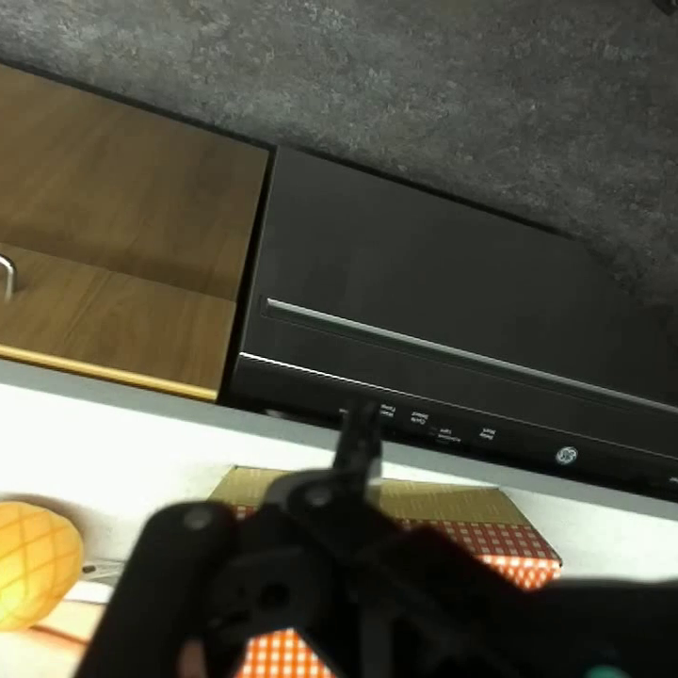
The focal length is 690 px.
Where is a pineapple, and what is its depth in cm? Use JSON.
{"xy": [5, 568], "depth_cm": 46.7}
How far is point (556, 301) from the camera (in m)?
0.970
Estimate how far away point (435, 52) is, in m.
1.226
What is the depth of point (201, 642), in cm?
8.6
